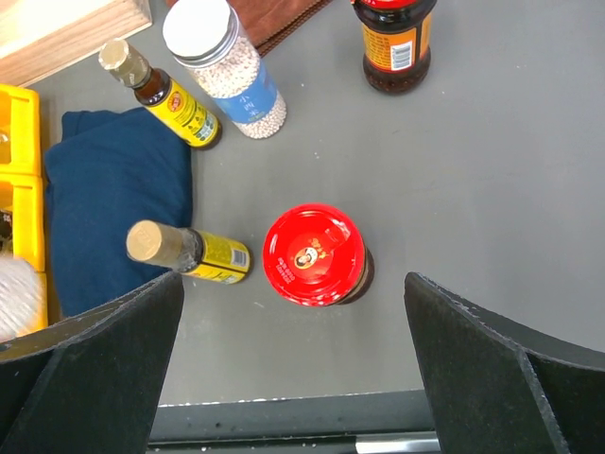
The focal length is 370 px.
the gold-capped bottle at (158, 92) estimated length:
14.8 cm
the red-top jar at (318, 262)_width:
6.6 cm
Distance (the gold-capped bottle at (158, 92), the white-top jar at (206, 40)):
7.9 cm
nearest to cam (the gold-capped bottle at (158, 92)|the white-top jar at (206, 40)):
The white-top jar
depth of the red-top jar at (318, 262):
23.2 cm
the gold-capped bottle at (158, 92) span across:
3.4 cm
